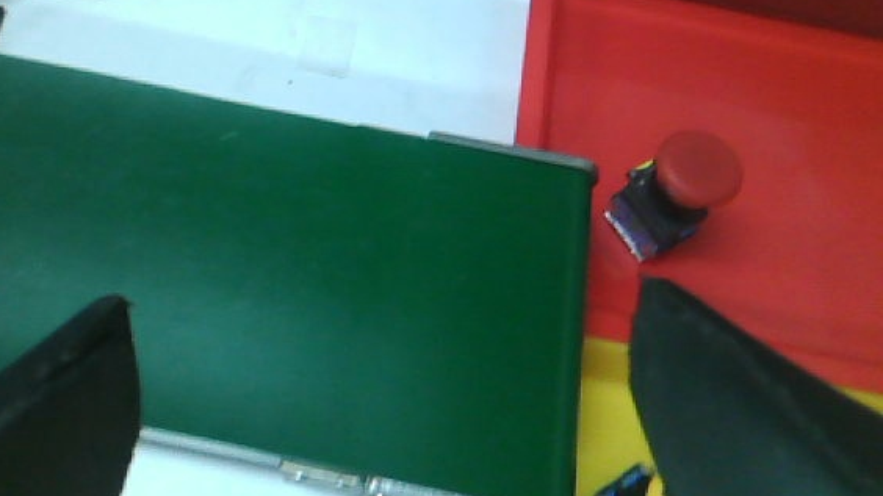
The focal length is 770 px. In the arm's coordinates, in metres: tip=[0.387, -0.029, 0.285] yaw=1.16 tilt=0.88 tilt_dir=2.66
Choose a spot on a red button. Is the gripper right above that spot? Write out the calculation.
Red button: at (678, 190)
Where the gripper would land: (353, 489)
Error right in the picture ≈ 0.143 m
Error up in the picture ≈ 0.118 m
Picture right, in the arm's axes = (cos(yaw), sin(yaw)) = (cos(1.16), sin(1.16)) = (0.399, 0.917)
Picture up, in the arm's axes = (-sin(yaw), cos(yaw)) = (-0.917, 0.399)
Move = error right × picture right + error up × picture up = 0.143 × (0.399, 0.917) + 0.118 × (-0.917, 0.399) = (-0.051, 0.178) m
Target = tip + move = (0.387, -0.029) + (-0.051, 0.178) = (0.336, 0.149) m
Distance to move = √((-0.051)² + 0.178²) = 0.185 m
Lined up (within 0.02 m)? 0.185 ≥ 0.02, so no
